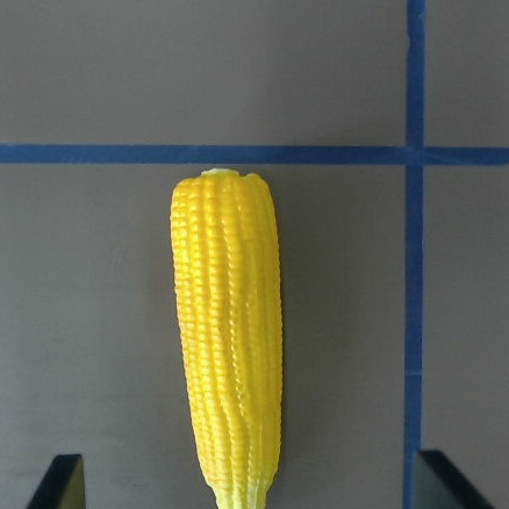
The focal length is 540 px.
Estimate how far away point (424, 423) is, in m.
0.29
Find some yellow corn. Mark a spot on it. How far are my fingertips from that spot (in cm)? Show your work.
Where the fingertips would meet: pixel (243, 464), depth ≈ 16.0 cm
Yellow corn: pixel (223, 222), depth ≈ 23.8 cm
Ahead = object depth - fingertip depth = 23.8 - 16.0 = 7.8 cm
Right of the fingertips ≈ -0.3 cm
Down from the fingertips ≈ -7.9 cm
Straight-line distance = sqrt(ahead^2 + right^2 + down^2) = sqrt(7.8^2 + (-0.3)^2 + (-7.9)^2) = 11.1 cm
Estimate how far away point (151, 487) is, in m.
0.29
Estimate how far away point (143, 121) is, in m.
0.28
